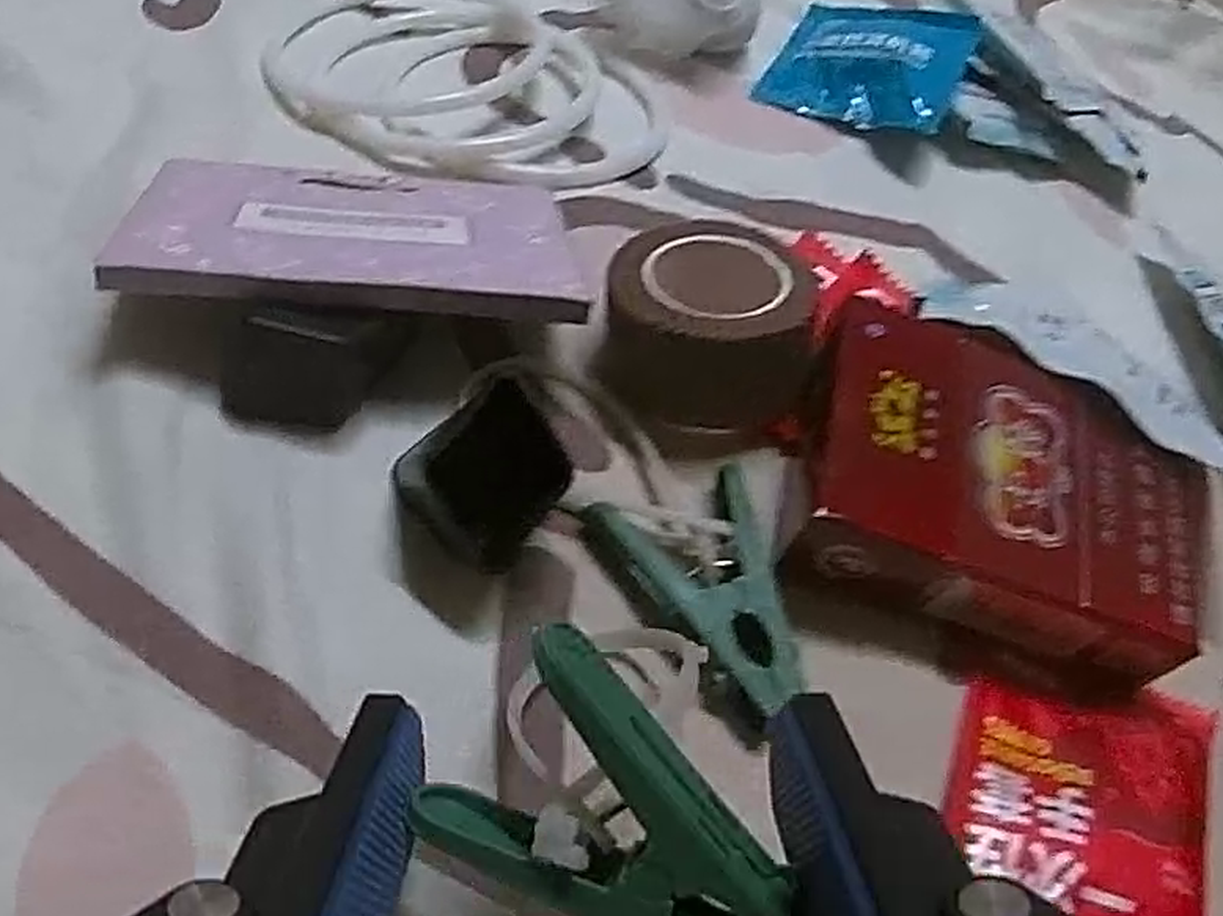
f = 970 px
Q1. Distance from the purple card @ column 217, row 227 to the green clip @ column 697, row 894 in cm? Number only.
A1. 14.9

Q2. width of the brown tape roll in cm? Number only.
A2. 3.9

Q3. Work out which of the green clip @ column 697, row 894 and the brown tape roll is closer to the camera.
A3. green clip

